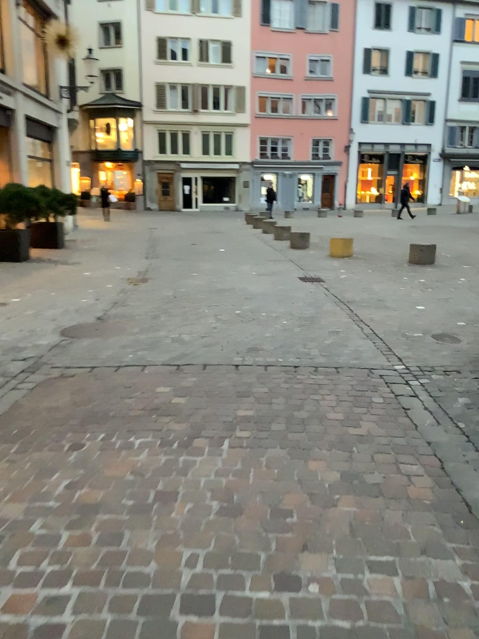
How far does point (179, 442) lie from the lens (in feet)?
9.97

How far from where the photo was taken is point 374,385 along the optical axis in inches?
157

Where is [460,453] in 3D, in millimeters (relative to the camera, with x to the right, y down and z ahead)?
(1182, 717, 2963)

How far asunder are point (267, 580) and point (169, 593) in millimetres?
342

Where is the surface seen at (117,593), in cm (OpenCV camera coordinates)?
(-41, 92, 187)

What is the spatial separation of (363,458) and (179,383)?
1.61m

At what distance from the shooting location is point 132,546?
212 centimetres

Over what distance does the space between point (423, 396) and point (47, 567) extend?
2695mm

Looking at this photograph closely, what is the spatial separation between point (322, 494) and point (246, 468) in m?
0.41

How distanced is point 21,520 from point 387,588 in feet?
4.87

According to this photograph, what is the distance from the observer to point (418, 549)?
83.9 inches

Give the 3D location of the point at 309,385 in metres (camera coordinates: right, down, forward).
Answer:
(0.50, 0.48, 3.97)

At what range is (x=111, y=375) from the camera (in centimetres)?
424

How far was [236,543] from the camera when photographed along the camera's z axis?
213 cm

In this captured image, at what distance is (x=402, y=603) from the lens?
1837mm

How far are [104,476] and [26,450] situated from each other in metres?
0.62

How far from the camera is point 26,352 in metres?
4.81

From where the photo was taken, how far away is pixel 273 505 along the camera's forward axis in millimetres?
2415
